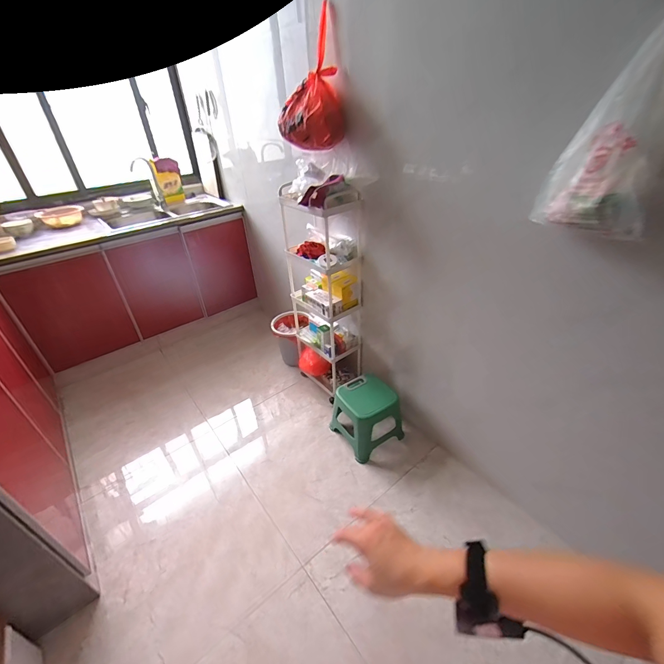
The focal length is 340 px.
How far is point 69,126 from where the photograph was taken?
2.033 m

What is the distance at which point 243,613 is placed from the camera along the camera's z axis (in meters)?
1.102

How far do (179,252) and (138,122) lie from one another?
92.6 centimetres

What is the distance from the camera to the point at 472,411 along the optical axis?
146.1 cm

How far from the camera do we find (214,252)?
2.448m

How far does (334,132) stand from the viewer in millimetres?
1286

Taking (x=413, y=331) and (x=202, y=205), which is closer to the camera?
(x=413, y=331)

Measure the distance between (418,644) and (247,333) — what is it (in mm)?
1848

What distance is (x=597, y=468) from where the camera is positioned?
44.83 inches

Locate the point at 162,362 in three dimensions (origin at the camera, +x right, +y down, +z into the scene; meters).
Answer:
(-1.118, 0.202, 2.229)

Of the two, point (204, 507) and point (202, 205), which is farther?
point (202, 205)

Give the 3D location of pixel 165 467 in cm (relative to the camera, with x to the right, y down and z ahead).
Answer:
(-75.7, 61.4, 152.9)

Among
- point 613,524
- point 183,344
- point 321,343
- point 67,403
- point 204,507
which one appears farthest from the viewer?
point 183,344

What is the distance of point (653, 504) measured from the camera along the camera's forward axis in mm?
1065

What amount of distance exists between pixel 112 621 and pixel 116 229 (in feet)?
6.384

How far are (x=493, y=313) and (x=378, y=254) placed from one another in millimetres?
526

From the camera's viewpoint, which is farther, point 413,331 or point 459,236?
point 413,331

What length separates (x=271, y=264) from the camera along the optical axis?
247.5 cm

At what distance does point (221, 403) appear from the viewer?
73.87 inches

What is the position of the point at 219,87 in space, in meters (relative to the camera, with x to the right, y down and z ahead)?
(-0.774, -1.681, 2.317)

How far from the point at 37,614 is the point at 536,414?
174.2 cm

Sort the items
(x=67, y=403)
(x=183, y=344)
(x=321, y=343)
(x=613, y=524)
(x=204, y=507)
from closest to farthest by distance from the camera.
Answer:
(x=613, y=524)
(x=204, y=507)
(x=321, y=343)
(x=67, y=403)
(x=183, y=344)

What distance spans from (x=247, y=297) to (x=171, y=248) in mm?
675
